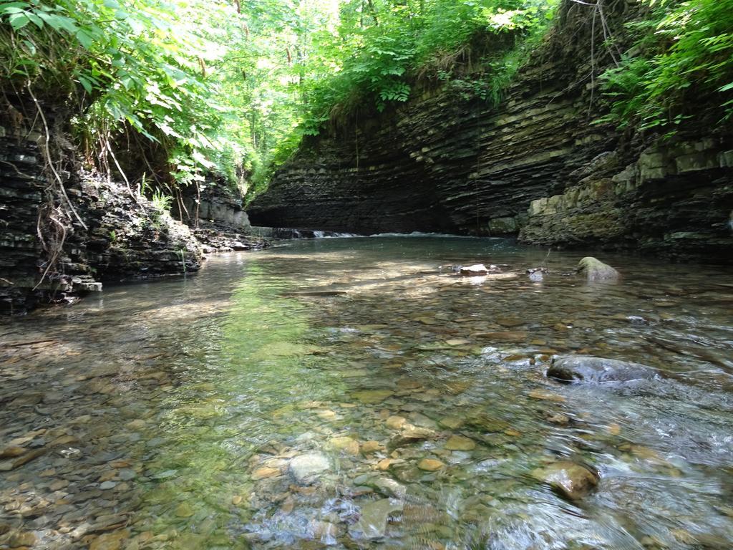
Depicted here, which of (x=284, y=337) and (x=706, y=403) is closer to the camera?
(x=706, y=403)

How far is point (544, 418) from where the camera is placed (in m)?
1.81

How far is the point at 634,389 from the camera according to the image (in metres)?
2.03

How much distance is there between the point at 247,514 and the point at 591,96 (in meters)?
10.9

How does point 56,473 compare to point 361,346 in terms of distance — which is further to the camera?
point 361,346

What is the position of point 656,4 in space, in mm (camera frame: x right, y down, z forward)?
(5622, -5234, 7625)

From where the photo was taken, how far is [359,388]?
2.19 metres

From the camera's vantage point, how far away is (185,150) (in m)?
9.56

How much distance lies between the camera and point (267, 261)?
8.79 m

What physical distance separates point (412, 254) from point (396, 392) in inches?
284

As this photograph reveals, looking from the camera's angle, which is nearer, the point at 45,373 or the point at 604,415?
the point at 604,415

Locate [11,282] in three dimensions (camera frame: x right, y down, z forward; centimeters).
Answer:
(-359, 8, 398)

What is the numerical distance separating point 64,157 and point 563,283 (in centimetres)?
619

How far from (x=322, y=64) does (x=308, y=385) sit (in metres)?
18.3

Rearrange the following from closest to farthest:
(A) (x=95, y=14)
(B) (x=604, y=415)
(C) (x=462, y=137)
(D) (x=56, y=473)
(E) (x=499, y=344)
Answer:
(D) (x=56, y=473)
(B) (x=604, y=415)
(E) (x=499, y=344)
(A) (x=95, y=14)
(C) (x=462, y=137)

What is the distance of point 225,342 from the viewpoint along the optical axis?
3.00 metres

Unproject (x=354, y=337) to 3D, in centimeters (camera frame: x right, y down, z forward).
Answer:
(-9, 49, 308)

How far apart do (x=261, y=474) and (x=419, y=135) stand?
13.3m

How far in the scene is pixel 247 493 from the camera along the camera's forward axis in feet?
4.60

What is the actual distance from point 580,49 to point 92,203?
1111cm

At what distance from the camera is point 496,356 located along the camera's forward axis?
2561 millimetres

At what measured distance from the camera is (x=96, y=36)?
3.09 metres

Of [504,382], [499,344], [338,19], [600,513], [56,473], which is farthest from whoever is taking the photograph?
[338,19]
